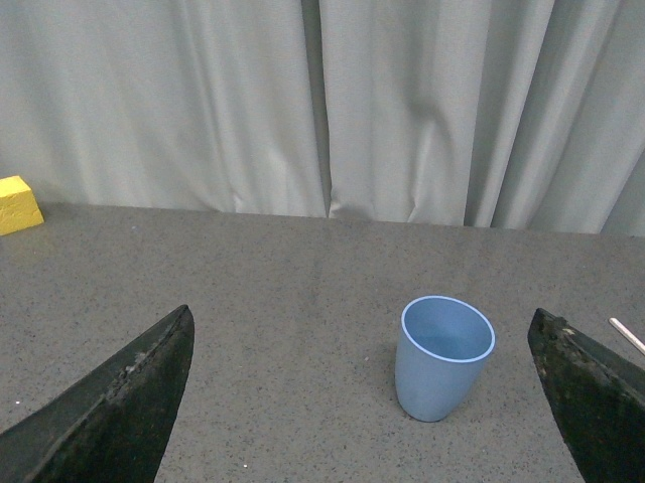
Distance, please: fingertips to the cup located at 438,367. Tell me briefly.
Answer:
It measures 243 mm.
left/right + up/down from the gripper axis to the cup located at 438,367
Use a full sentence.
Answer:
The gripper should go 82 mm to the right and 175 mm down.
